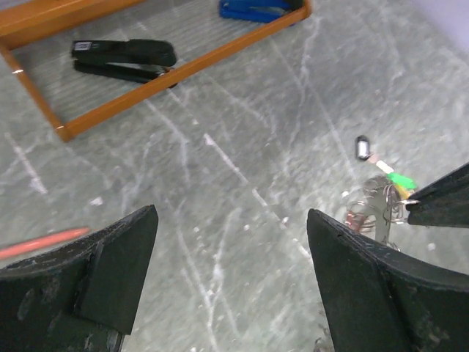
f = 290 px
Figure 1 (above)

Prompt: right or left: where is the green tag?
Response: right

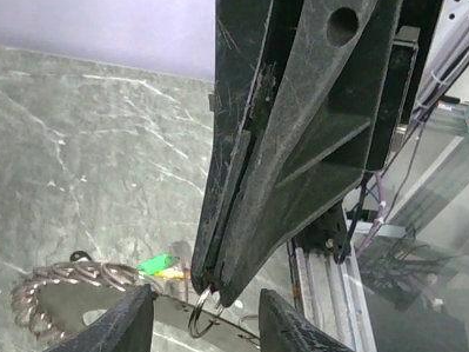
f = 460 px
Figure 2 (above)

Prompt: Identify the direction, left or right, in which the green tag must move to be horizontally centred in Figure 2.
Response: right

